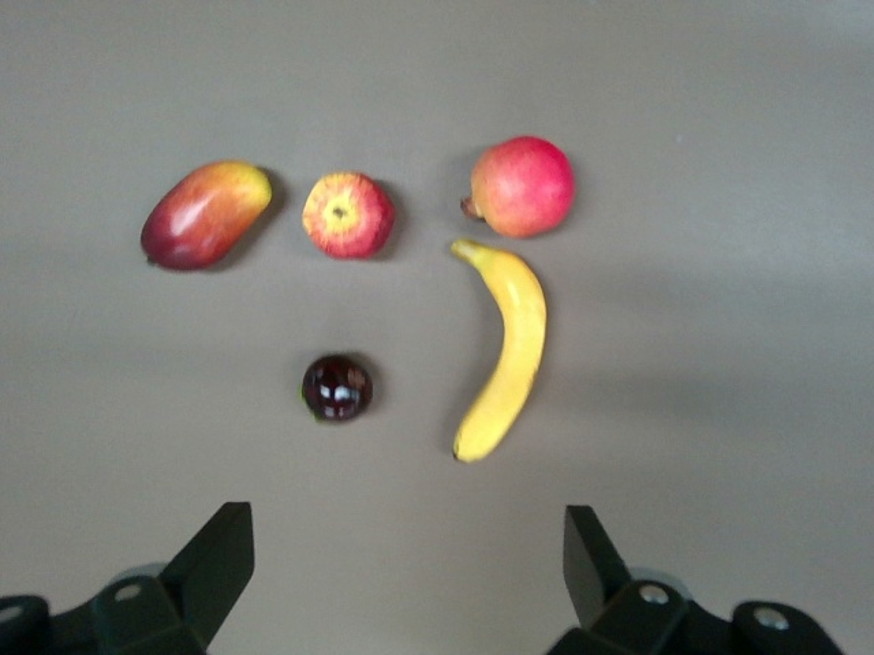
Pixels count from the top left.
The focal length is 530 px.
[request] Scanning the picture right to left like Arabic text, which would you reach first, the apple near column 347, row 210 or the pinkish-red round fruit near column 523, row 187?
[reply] the pinkish-red round fruit
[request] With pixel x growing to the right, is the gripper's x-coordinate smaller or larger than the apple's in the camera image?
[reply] larger
